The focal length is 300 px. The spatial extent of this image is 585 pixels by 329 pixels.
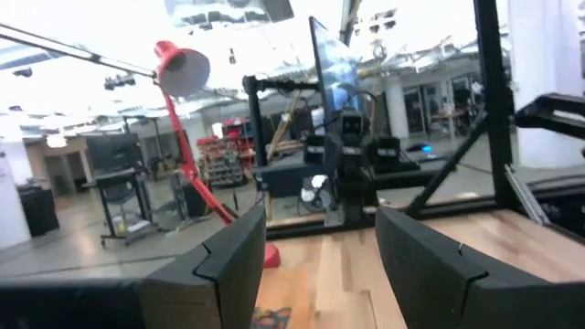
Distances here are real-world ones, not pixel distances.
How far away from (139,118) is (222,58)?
4.601 feet

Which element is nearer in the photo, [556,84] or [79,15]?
[556,84]

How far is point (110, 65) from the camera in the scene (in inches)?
149.51

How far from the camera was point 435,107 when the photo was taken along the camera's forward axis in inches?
151.20

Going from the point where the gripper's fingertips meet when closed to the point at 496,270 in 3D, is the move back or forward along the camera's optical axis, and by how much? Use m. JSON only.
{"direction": "back", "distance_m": 0.048}

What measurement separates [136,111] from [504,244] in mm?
4572

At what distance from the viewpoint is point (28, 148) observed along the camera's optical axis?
4013 mm

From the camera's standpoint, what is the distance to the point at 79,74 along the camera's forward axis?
3.943 m

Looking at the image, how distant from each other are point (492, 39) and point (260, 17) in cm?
364.3

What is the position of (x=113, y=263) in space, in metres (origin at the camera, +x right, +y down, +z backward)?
(-1.607, 0.854, -2.600)

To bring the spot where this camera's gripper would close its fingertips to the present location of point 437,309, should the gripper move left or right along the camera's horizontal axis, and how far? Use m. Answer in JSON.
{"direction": "right", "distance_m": 0.023}

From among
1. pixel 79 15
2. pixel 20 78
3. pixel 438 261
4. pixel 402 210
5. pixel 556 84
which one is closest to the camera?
pixel 438 261

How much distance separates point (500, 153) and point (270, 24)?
3784mm

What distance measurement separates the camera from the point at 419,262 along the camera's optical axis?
0.248 feet

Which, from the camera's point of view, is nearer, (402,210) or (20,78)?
(402,210)

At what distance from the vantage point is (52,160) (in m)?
4.146

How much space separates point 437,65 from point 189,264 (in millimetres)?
4313

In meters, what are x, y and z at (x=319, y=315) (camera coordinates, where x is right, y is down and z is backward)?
(0.030, 0.185, -0.368)

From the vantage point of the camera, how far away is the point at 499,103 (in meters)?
0.612

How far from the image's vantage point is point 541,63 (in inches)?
90.28

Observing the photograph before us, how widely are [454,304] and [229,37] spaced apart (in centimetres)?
424.7

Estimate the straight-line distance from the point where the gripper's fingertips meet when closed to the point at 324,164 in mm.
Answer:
443

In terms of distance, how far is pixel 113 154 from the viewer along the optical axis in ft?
11.772

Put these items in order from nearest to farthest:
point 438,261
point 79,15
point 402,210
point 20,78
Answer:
point 438,261, point 402,210, point 79,15, point 20,78

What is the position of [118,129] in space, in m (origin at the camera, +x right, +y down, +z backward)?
(-2.523, -0.543, -4.197)

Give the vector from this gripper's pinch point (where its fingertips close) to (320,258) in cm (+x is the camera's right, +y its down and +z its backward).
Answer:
(3.3, 13.5, -39.2)

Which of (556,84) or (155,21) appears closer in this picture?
(556,84)
